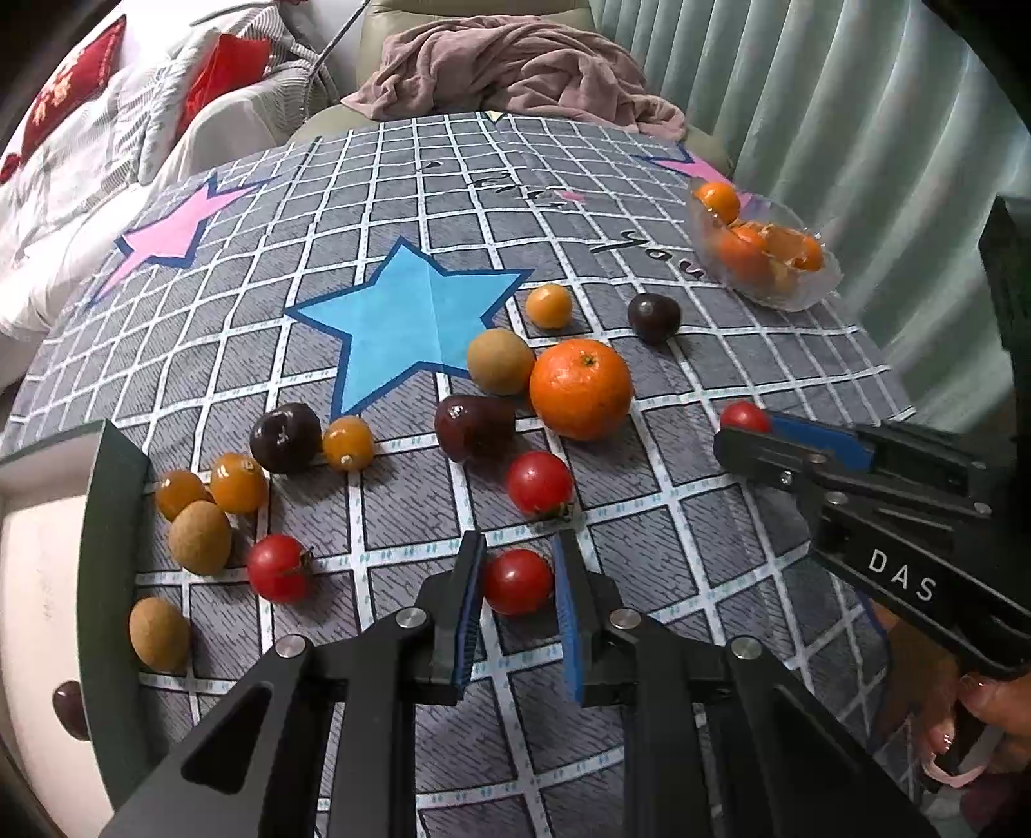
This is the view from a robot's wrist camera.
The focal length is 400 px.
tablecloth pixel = [644, 581]
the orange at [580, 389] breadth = 3.7cm
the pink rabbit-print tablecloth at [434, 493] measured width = not found
